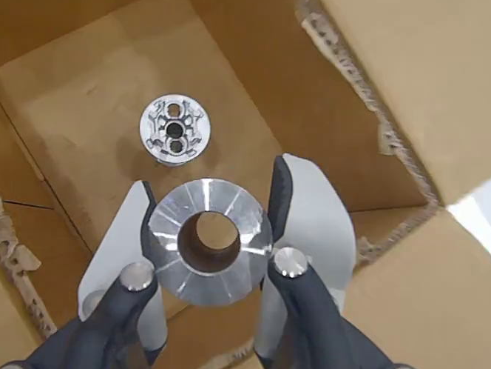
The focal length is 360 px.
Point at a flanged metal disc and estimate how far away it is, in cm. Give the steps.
Position in the image: (190, 238)
Endpoints: (205, 178), (217, 305)
Apparent size = √((217 − 205)² + (305 − 178)²) = 128 px
Actual size ≈ 3.5 cm
Depth = focal length × actual size ÷ apparent size = 360 × 3.5 ÷ 128 = 9.8 cm
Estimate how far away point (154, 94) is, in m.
0.353
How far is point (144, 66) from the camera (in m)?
0.356
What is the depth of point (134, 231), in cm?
10.2
